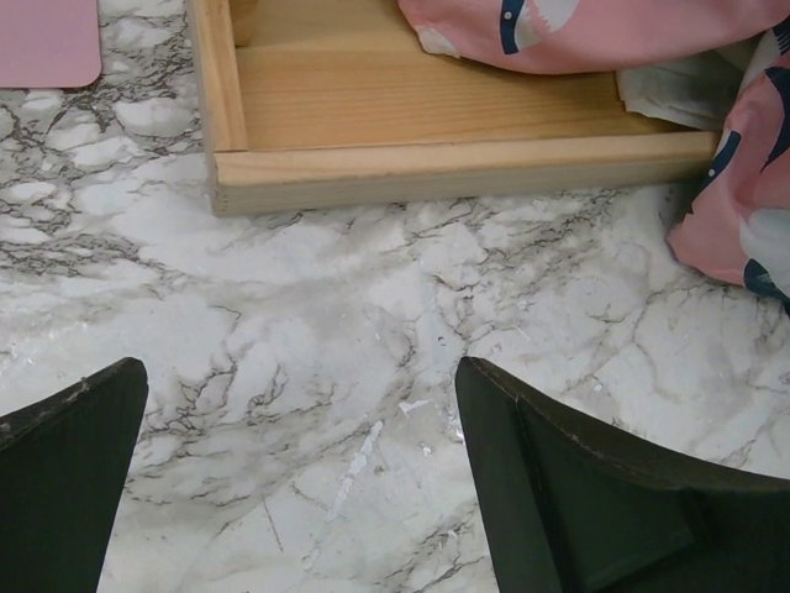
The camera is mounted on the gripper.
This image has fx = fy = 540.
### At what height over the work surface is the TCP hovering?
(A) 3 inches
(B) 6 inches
(B)

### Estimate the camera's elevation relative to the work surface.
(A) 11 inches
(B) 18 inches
(A)

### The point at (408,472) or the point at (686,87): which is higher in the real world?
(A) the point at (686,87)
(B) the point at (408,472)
(A)

